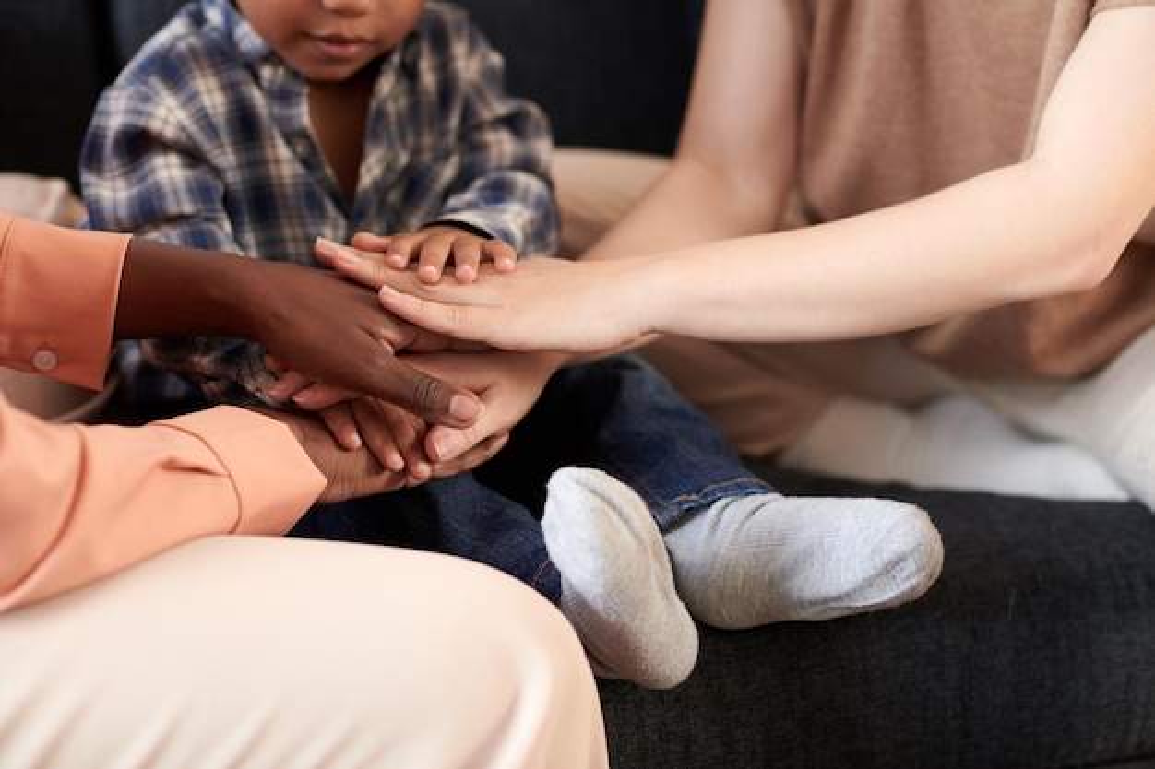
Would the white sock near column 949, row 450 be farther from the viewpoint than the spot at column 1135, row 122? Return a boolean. True
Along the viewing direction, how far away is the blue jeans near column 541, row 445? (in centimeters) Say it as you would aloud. One hundred thirty-four centimetres.
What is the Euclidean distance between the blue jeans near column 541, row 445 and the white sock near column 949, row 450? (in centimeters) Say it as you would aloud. Thirty-one centimetres.
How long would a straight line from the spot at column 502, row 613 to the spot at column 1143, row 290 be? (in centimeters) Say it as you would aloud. Fifty-six centimetres.
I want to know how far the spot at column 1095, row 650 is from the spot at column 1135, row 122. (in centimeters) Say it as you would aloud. Thirty-one centimetres.
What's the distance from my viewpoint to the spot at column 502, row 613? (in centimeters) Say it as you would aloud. One hundred centimetres.
